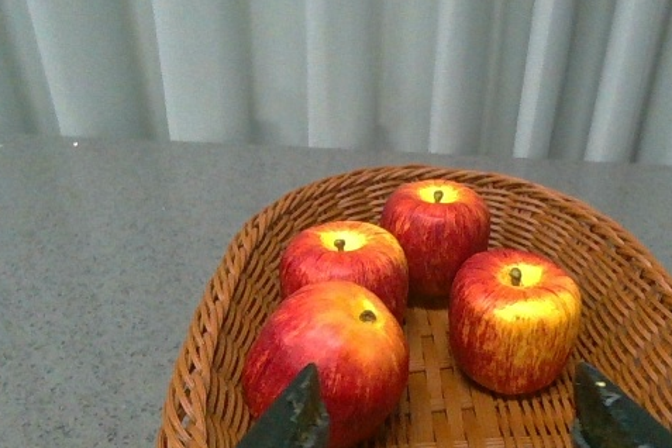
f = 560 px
For the apples at column 513, row 319, is its width over 4 in? Write 1 for yes and 0 for no.
Answer: 0
Where along the depth axis is the apple basket at column 668, row 328, counting from the camera? Round it.
Answer: 11 in.
